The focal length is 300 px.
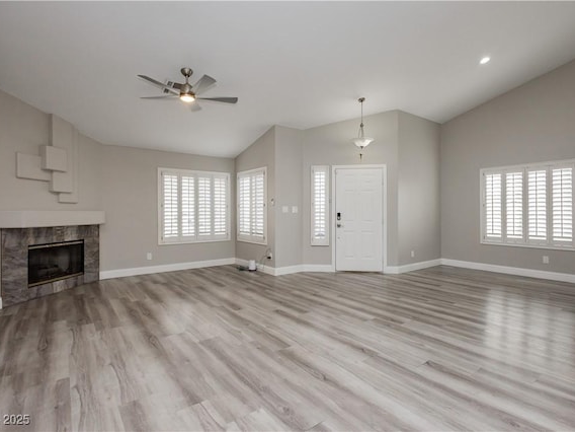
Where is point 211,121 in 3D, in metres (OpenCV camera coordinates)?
(-1.38, -1.71, 5.45)

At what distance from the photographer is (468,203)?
253 inches

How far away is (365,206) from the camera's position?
608 centimetres

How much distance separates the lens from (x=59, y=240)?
196 inches

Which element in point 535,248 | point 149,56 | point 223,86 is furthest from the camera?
point 535,248

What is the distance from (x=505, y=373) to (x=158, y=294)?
4.43m

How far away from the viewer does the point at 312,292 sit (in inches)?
184

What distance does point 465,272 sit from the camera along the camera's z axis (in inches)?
237

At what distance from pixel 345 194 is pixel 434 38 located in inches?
121

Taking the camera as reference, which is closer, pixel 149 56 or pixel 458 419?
pixel 458 419

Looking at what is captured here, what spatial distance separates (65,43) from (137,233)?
370cm

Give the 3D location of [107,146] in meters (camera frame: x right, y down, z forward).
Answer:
(-3.48, -1.35, 5.91)

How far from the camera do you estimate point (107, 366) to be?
249 cm

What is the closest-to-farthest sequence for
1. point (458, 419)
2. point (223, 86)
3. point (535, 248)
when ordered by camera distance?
point (458, 419)
point (223, 86)
point (535, 248)

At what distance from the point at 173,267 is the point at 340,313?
14.0 ft

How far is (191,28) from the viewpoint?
3.18 m

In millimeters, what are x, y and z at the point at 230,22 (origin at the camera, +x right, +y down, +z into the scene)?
(-597, -2024, 3155)

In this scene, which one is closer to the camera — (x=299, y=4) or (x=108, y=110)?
(x=299, y=4)

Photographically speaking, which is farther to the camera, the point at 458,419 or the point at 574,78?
the point at 574,78

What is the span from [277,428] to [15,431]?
4.93ft

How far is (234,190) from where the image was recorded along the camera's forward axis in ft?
24.4

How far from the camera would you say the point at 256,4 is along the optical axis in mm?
2954

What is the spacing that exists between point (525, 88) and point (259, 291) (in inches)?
247
